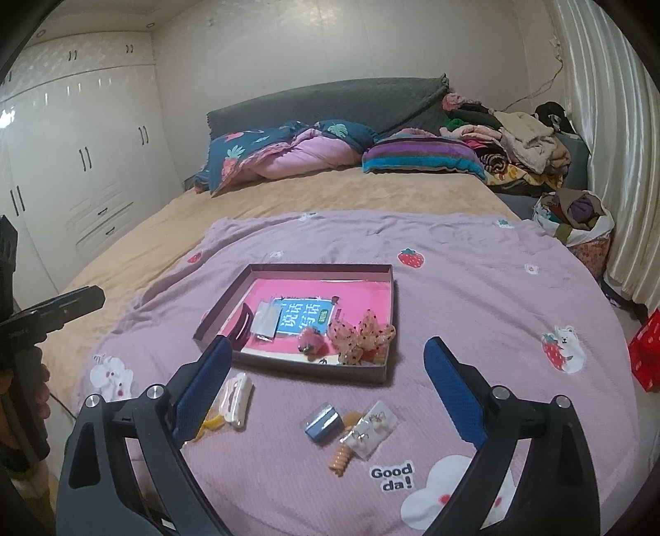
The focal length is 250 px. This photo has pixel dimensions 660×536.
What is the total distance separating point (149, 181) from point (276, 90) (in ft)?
5.31

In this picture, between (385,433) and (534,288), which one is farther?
(534,288)

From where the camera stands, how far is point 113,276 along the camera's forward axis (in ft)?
2.32

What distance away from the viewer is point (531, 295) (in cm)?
35.3

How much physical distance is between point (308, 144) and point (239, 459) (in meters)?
1.40

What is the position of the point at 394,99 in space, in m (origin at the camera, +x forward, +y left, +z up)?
(1.624, -0.530, 1.363)

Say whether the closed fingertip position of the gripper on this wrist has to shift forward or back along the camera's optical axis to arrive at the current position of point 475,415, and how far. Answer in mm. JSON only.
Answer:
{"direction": "back", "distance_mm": 67}

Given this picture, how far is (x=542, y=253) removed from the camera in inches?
17.42

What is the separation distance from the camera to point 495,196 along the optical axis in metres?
0.80

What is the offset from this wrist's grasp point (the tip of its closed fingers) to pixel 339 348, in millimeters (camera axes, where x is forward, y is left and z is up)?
(195, -15, -66)

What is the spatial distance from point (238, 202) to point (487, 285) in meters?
1.07

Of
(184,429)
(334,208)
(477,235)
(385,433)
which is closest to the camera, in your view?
(184,429)

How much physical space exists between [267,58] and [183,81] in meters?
1.02

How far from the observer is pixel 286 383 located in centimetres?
32.1

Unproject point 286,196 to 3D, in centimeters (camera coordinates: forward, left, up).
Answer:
(105.7, 17.9, 32.4)

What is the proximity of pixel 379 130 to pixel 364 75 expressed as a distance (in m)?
0.56

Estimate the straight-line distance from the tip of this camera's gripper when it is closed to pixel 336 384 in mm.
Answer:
214

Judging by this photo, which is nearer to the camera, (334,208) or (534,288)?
(534,288)

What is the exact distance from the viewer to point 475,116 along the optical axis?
1.29 meters

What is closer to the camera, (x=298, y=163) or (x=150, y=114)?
(x=298, y=163)

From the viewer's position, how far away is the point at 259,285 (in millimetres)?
523

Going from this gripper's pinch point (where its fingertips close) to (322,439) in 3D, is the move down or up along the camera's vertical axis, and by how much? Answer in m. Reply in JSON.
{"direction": "down", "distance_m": 0.162}

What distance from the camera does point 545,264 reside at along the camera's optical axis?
40.8cm

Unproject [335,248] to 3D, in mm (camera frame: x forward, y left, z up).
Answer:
(595, -17, 54)

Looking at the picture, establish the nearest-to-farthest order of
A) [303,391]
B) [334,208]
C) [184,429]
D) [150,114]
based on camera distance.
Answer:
[184,429]
[303,391]
[334,208]
[150,114]

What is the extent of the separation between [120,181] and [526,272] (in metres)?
2.89

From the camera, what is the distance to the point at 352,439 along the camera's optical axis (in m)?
0.22
